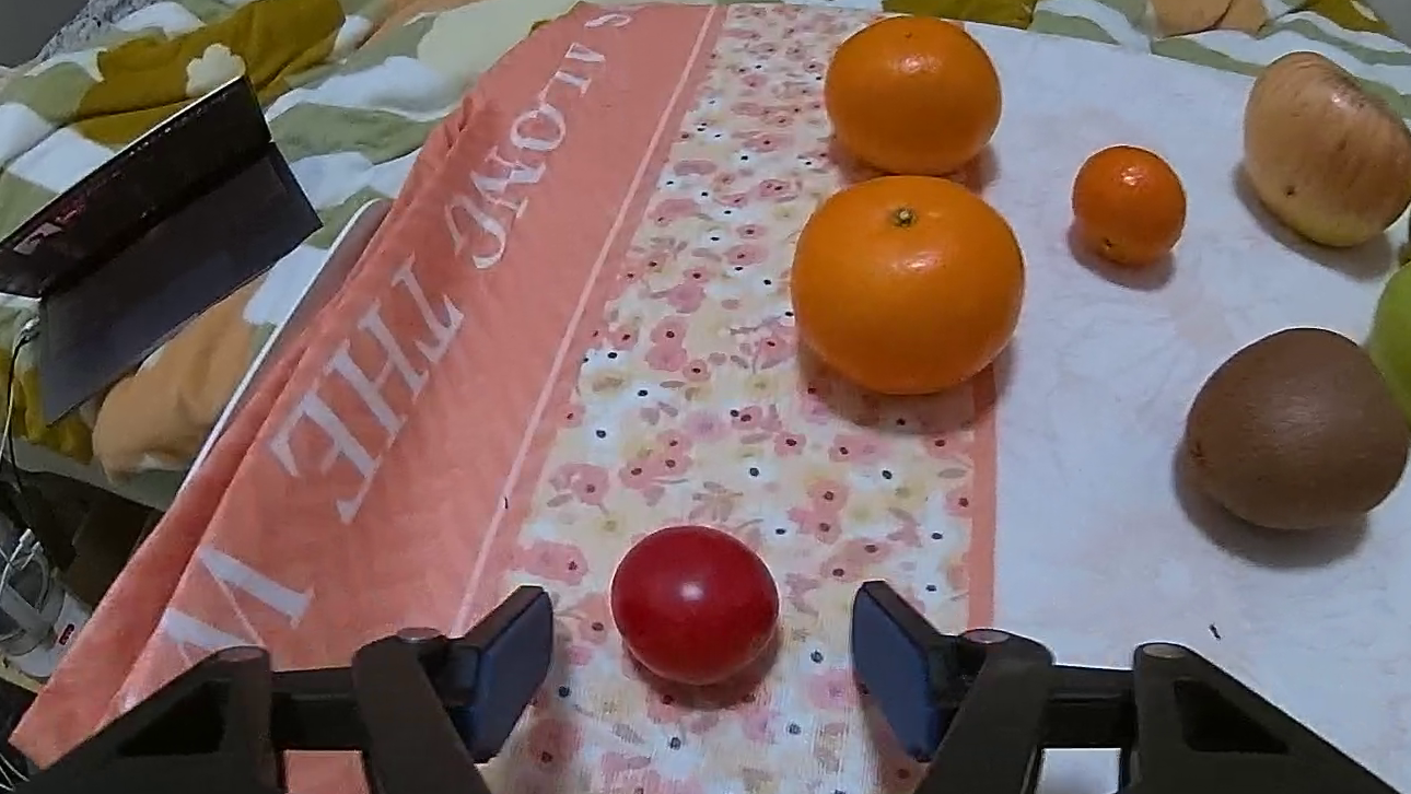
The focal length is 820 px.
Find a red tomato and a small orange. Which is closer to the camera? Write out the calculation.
Red tomato: pixel (695, 600), depth ≈ 14.9 cm
Small orange: pixel (913, 92), depth ≈ 23.2 cm
Comparison: 14.9 < 23.2
Closer to the camera: red tomato
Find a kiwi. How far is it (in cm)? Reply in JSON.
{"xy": [1296, 432], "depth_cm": 14.9}
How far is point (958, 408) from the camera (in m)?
0.201
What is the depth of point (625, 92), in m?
0.301
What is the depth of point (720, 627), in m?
0.149
